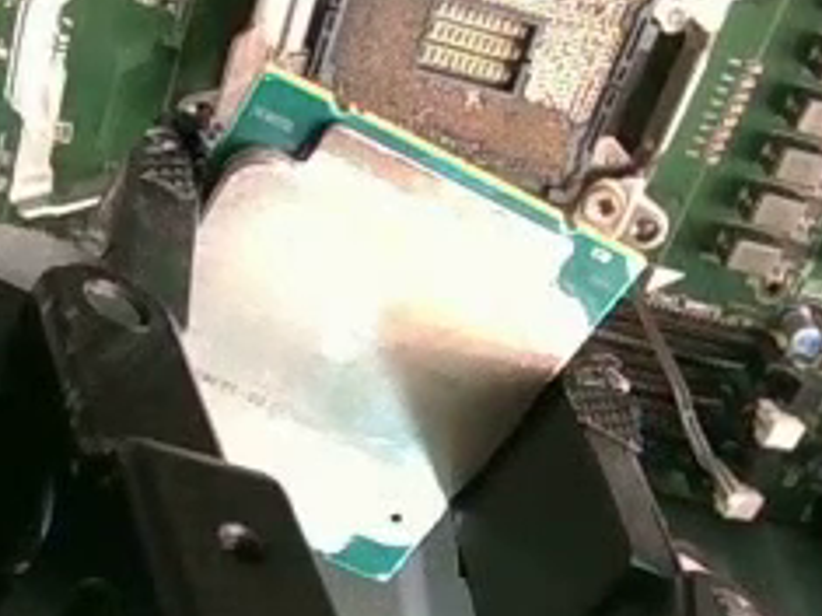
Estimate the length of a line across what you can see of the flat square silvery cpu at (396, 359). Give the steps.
Physical size ~ 4.1 cm
Opposite edges: (192, 245), (513, 424)
Size in the image = sqrt((513 - 192)**2 + (424 - 245)**2) = 368 px
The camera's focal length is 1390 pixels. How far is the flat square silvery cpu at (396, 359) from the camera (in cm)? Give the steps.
Distance from the camera = focal length * physical size / size in the image = 1390 * 4.1 / 368 = 15.5 cm
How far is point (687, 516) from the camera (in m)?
0.316
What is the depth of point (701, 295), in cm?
29.3
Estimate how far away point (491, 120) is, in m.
0.269
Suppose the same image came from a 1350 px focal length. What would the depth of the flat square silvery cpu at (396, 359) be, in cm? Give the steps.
Distance from the camera = focal length * physical size / size in the image = 1350 * 4.1 / 368 = 15.0 cm
